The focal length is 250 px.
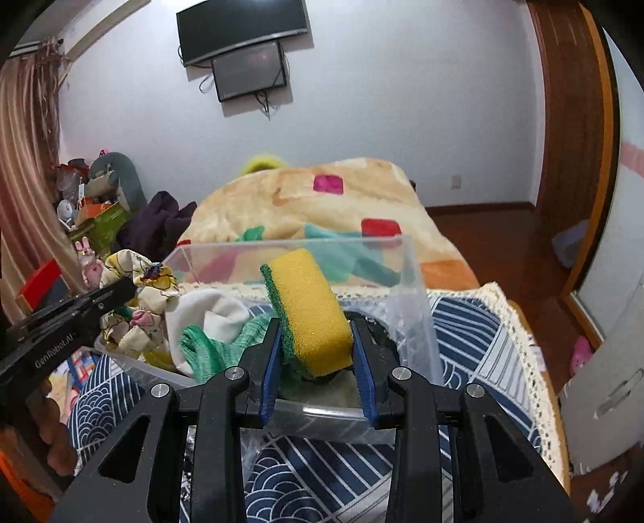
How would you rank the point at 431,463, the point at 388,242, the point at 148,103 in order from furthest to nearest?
1. the point at 148,103
2. the point at 388,242
3. the point at 431,463

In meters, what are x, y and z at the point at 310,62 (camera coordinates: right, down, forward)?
(-0.027, -1.131, 1.029)

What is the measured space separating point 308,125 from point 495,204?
1.527 meters

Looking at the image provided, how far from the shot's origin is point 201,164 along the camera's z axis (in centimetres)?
136.0

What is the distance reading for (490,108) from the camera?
43.48 inches

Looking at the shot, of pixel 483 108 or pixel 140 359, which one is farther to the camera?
pixel 483 108

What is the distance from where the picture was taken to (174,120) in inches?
45.64

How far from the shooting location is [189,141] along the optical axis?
1.256 m

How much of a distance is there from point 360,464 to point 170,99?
1.763 meters

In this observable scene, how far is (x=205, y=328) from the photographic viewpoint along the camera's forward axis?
16.0 centimetres

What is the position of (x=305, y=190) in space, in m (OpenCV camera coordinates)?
(-0.028, -0.212, 0.659)

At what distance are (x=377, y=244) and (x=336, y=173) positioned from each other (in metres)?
0.557

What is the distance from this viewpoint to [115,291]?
0.439 feet

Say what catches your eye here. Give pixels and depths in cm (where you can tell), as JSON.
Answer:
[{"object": "white cloth", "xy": [213, 314], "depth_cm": 16.7}, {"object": "blue-and-white patterned bedspread", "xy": [475, 334], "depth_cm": 17.9}, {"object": "box", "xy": [415, 282], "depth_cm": 16.1}, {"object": "wardrobe door", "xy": [612, 320]}]

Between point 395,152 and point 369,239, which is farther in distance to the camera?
point 395,152

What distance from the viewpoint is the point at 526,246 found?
1.173 meters

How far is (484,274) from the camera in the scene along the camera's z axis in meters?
1.074

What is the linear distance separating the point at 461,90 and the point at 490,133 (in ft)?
1.246
